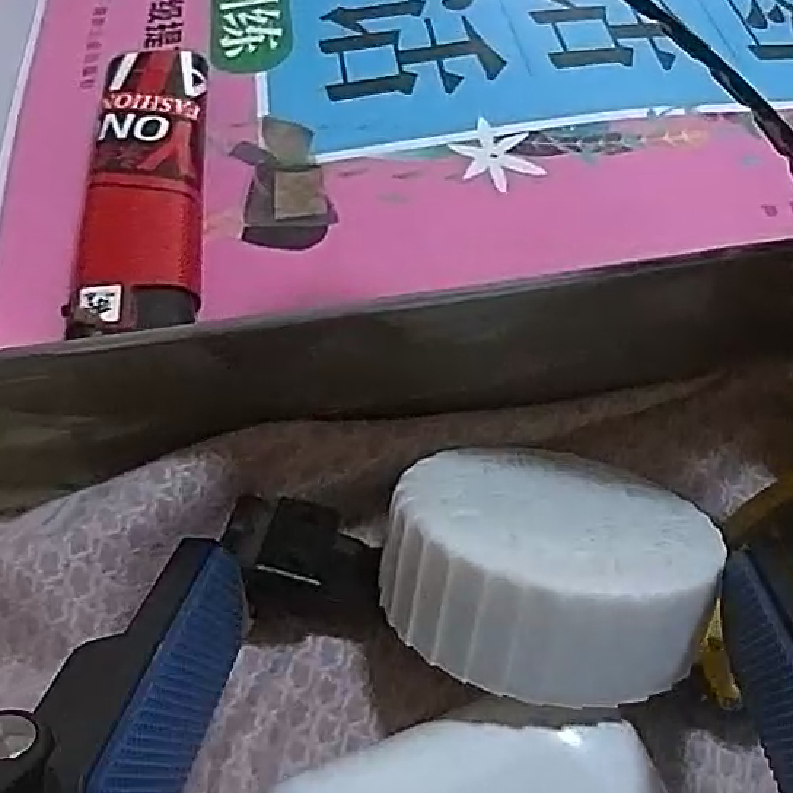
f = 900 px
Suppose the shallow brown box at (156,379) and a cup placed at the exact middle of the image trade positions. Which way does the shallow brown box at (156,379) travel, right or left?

right

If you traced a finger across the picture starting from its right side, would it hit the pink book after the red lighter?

no

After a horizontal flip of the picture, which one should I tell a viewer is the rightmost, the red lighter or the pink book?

the red lighter

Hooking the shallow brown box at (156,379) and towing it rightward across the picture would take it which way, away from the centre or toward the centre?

toward the centre

